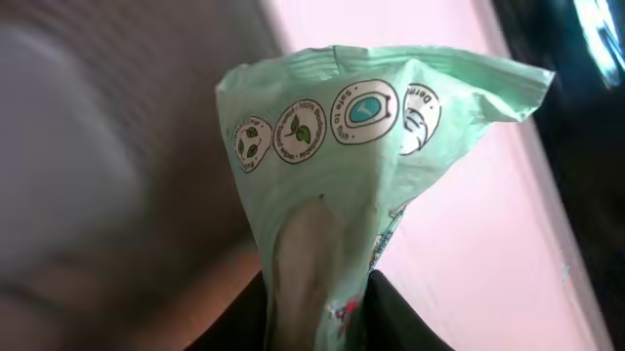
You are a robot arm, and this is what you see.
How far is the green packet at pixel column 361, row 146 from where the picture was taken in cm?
8.1

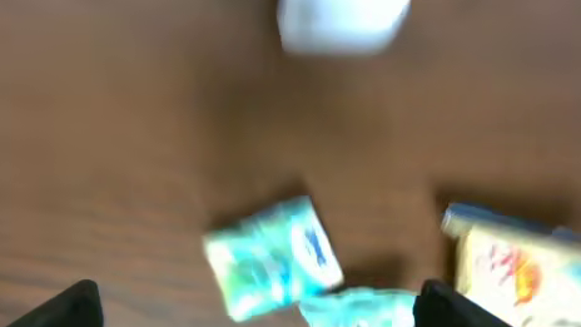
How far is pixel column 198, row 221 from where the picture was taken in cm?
27.2

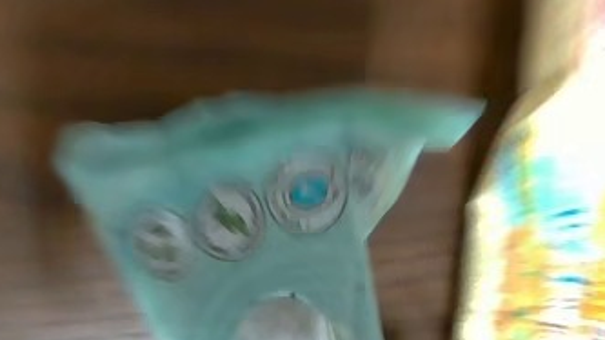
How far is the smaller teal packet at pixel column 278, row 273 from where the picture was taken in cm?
10.9

